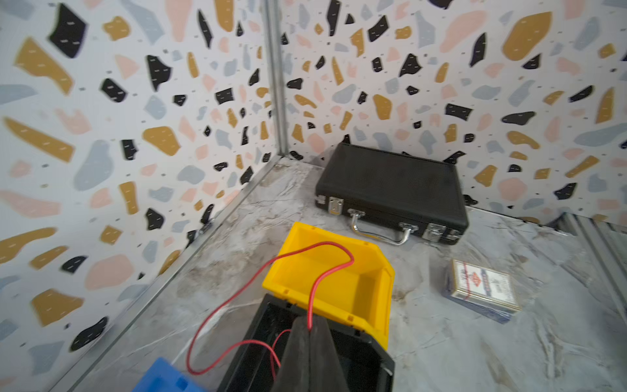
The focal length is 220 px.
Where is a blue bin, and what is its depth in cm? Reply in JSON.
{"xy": [162, 379], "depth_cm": 20.0}
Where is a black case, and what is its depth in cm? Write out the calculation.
Position in the image: (401, 188)
Opposite edges: (323, 172), (465, 208)
Span in pixels = sqrt((465 - 323)**2 + (208 - 172)**2) = 146 px
Physical span ~ 28.8 cm
Depth = focal length * physical span / span in pixels = 220 * 28.8 / 146 = 43.4 cm
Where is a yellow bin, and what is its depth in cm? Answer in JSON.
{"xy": [353, 294], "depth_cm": 36.6}
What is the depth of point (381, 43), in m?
0.457
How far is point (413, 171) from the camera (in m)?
0.502
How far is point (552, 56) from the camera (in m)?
0.373
